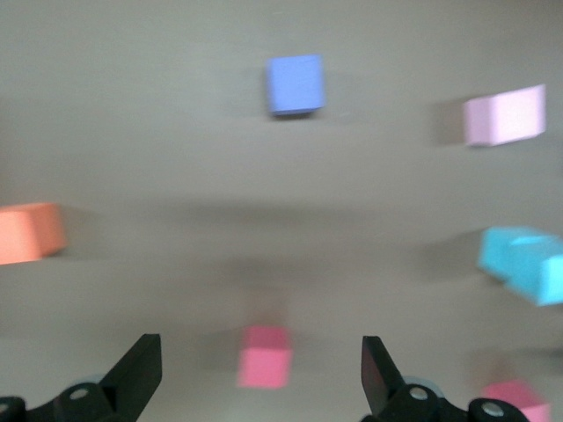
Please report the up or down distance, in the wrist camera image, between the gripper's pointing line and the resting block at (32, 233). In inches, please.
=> 0.7 up
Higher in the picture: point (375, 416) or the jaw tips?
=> the jaw tips
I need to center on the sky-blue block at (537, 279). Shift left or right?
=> right
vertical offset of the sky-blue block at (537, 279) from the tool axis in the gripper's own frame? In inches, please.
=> 1.6 down
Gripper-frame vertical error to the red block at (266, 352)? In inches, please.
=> 5.9 down
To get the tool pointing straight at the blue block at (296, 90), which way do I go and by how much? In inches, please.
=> 0.9 right / 7.3 up
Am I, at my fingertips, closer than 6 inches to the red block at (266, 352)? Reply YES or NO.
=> NO
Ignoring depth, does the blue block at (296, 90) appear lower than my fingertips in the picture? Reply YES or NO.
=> NO
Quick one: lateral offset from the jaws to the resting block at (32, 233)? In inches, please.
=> 11.7 left
